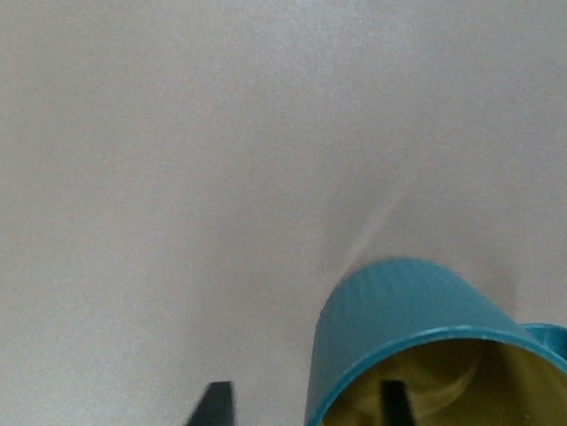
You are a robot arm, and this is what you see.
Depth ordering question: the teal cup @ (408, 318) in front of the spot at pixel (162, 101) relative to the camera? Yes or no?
Yes
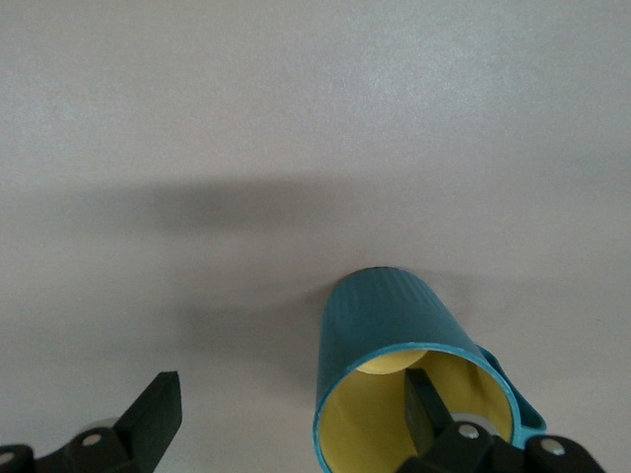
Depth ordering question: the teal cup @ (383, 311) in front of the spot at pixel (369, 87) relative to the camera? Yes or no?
Yes
